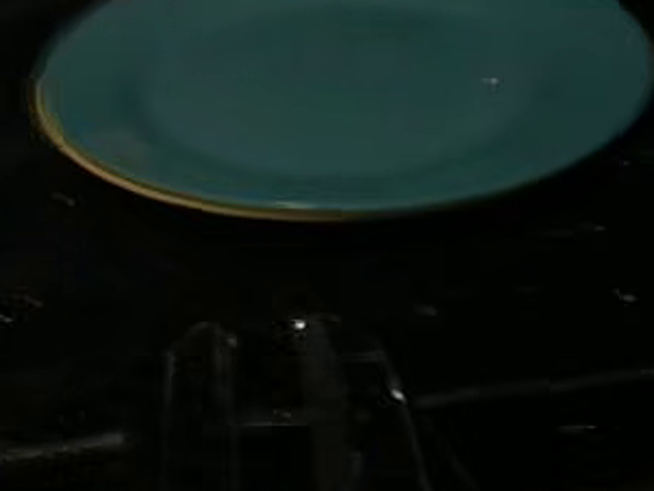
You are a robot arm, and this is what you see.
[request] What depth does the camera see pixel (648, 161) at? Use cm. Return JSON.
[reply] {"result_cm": 30}
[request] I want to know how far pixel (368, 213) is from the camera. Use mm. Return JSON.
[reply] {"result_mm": 252}
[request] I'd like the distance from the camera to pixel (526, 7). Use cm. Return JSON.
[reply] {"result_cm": 36}
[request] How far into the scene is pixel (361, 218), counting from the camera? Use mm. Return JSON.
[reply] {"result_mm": 252}
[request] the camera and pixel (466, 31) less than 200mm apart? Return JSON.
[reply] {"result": false}
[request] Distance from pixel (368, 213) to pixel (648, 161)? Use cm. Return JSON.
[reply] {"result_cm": 10}
